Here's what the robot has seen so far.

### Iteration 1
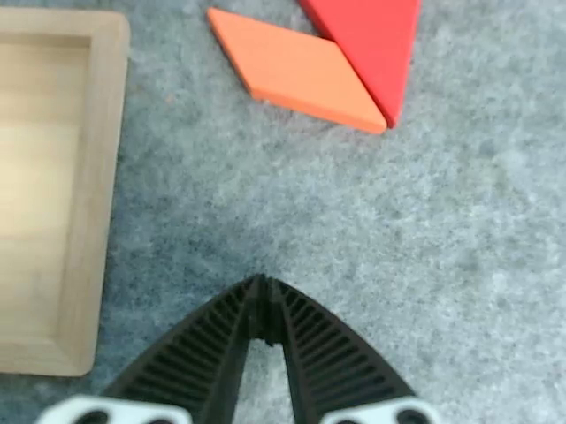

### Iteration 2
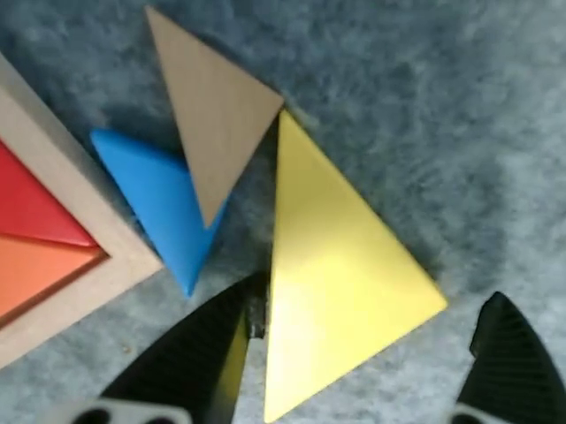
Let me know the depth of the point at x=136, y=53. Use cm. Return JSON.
{"value_cm": 9.3}
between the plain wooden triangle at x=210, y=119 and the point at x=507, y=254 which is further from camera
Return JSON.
{"value": "point at x=507, y=254"}
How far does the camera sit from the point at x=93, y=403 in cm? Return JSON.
{"value_cm": 7.1}
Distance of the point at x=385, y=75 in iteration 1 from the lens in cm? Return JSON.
{"value_cm": 13.9}
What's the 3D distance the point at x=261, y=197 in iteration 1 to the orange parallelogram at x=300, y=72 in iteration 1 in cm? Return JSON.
{"value_cm": 4.5}
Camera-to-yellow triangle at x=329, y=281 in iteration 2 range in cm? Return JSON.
{"value_cm": 10.8}
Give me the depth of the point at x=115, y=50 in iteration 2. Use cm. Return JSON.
{"value_cm": 9.3}
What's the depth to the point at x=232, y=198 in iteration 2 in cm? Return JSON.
{"value_cm": 10.7}
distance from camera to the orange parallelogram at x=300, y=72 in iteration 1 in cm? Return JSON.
{"value_cm": 13.7}
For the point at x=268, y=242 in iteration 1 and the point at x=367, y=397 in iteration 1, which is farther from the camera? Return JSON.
{"value": "point at x=268, y=242 in iteration 1"}
